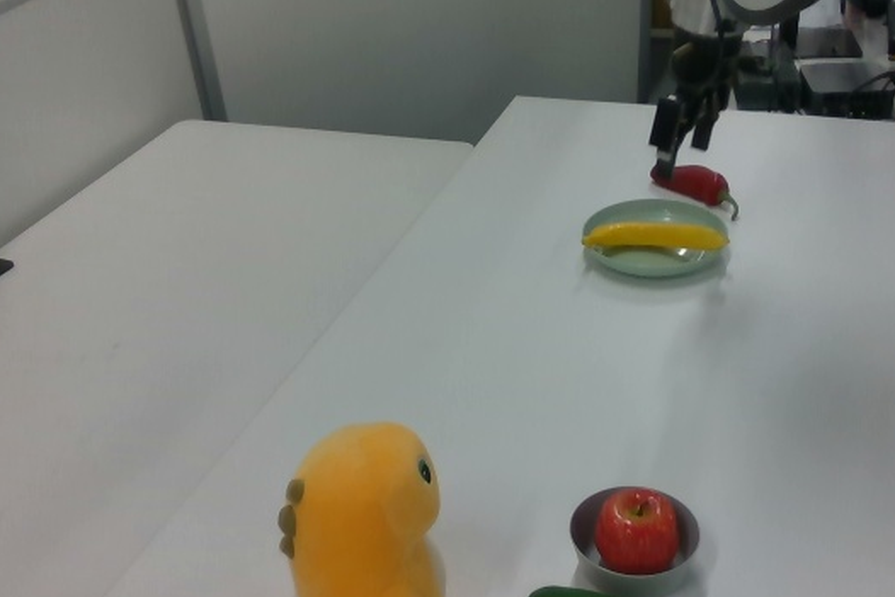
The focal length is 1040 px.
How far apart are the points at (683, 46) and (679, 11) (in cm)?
3.9
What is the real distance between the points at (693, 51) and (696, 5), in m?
0.054
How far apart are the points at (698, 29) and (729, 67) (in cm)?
6.4
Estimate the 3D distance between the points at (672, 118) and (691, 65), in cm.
6.0
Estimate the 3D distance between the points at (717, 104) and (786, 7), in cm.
25.5
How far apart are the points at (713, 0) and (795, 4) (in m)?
0.142
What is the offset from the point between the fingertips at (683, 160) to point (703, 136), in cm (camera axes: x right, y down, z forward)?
2.9, -3.3, 1.5
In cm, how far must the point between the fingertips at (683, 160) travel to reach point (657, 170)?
5.7
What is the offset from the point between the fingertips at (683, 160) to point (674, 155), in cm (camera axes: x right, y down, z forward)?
-2.2, 0.5, -5.5
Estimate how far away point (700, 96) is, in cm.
119.3
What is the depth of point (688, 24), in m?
1.127
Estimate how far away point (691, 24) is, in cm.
112.4
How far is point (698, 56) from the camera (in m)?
1.146
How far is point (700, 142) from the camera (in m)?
1.288
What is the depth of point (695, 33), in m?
1.127
